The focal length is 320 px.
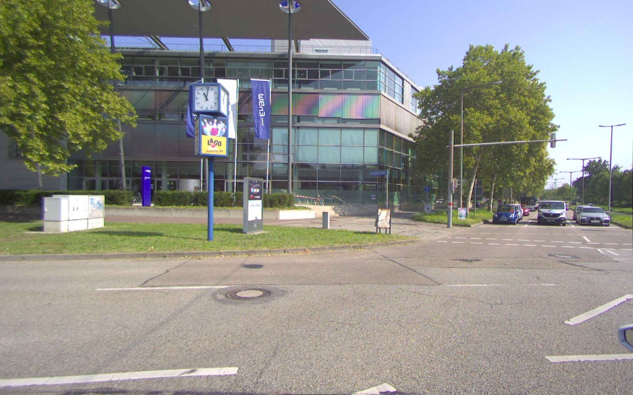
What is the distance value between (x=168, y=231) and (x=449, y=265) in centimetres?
1074

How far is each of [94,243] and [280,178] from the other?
26803 millimetres

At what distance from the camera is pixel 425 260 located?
9172 millimetres

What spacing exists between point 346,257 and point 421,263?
2.13 m

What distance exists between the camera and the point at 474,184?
36.3 meters

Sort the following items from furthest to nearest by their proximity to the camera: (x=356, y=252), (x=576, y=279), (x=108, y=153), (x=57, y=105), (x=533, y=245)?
(x=108, y=153), (x=57, y=105), (x=533, y=245), (x=356, y=252), (x=576, y=279)

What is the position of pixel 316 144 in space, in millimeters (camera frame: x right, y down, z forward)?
(-202, -6012, 36440)

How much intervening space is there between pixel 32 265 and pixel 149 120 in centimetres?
3207

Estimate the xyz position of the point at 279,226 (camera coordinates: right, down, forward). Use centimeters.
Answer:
(-194, 128, 1604)

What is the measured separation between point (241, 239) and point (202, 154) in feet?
10.4

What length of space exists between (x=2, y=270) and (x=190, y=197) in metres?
17.7

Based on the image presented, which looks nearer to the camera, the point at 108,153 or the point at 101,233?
the point at 101,233

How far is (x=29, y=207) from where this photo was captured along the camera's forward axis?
22994 mm

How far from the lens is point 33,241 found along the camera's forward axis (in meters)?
10.3

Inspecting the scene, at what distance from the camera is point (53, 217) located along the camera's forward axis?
1417cm

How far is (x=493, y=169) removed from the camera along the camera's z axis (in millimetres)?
43991

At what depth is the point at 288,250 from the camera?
10.7m

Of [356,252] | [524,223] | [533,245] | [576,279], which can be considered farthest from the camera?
[524,223]

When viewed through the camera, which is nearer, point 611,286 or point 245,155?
point 611,286

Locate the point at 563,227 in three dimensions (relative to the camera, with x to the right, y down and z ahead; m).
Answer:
(15.88, 1.73, 21.06)

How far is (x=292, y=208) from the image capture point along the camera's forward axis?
2451 cm

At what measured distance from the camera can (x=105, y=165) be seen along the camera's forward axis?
4265cm

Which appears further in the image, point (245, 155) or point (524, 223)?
point (245, 155)
